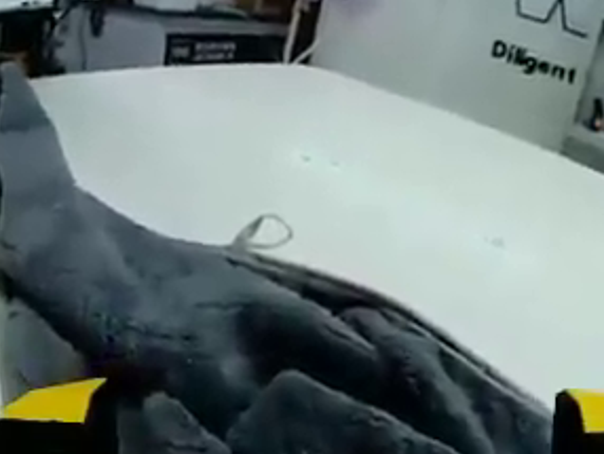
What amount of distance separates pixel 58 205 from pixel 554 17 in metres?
2.663

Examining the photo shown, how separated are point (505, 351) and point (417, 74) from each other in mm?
2607

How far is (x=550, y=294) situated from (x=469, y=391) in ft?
0.625

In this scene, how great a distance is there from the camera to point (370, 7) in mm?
2563

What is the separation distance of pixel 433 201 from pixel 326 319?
308 millimetres

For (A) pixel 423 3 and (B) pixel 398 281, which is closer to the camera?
(B) pixel 398 281

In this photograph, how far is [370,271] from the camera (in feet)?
1.078

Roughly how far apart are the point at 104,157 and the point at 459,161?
0.487 meters

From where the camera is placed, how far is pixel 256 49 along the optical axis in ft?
8.670

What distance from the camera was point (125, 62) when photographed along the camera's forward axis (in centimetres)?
229.8

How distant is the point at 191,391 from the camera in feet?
0.554

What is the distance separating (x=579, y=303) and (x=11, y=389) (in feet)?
1.348

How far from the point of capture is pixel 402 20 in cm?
251.2

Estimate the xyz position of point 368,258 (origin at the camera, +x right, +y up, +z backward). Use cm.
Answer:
(5.1, -2.5, -34.5)

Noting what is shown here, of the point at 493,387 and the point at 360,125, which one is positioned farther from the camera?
the point at 360,125

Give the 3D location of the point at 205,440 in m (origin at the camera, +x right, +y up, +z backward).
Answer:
(-0.036, -0.079, -0.151)

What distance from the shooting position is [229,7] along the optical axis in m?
2.562

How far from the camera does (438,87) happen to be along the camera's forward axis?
2.568 m

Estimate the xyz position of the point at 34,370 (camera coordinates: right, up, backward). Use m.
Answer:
(-0.123, -0.068, -0.174)

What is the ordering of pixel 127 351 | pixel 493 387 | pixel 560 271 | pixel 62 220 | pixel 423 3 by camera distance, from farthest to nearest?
1. pixel 423 3
2. pixel 560 271
3. pixel 62 220
4. pixel 493 387
5. pixel 127 351

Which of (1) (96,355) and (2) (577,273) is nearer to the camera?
(1) (96,355)

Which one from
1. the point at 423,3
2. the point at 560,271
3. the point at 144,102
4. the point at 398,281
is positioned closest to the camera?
the point at 398,281

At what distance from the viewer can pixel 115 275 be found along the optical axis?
0.696ft
